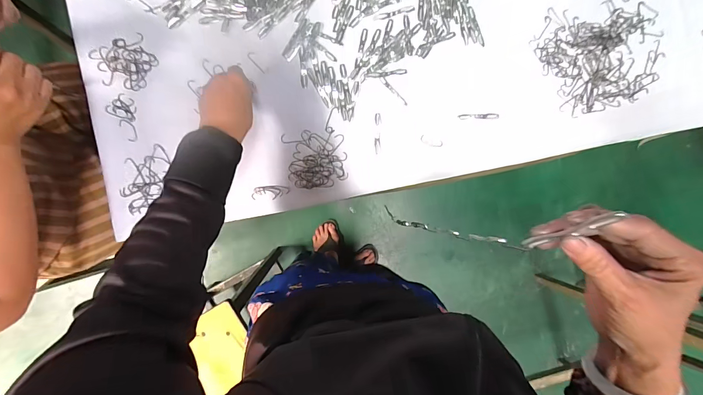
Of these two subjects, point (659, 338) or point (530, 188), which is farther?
point (530, 188)

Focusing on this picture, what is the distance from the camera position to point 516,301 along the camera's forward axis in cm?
130.1

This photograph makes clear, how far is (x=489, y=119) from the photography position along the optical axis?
1.753 feet

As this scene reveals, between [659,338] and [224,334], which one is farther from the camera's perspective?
[224,334]

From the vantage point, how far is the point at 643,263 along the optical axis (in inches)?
8.65

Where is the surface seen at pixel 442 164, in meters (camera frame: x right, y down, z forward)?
(0.150, -0.054, 0.540)

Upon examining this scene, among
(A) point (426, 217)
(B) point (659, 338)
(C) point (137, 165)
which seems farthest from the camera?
(A) point (426, 217)

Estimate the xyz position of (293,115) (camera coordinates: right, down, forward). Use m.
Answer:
(-0.092, -0.131, 0.519)

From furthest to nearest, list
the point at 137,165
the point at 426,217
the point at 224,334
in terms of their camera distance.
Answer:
the point at 426,217 > the point at 224,334 > the point at 137,165

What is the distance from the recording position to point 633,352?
22.7cm

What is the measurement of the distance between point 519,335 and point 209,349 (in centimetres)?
125.2

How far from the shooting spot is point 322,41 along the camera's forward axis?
520mm

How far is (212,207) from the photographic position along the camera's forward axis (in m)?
0.348

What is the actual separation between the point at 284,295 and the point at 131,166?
1.021 ft

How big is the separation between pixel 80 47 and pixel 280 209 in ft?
1.294

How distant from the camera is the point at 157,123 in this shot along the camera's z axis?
0.510 meters

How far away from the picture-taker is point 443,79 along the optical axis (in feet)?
1.742

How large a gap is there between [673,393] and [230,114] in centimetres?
46.1

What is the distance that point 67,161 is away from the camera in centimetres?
57.8

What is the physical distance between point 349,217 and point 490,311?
725mm

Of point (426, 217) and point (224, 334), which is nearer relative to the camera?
point (224, 334)

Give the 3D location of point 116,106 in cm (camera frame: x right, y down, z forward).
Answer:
(-36.1, -14.0, 50.2)

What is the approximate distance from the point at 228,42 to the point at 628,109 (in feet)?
2.182
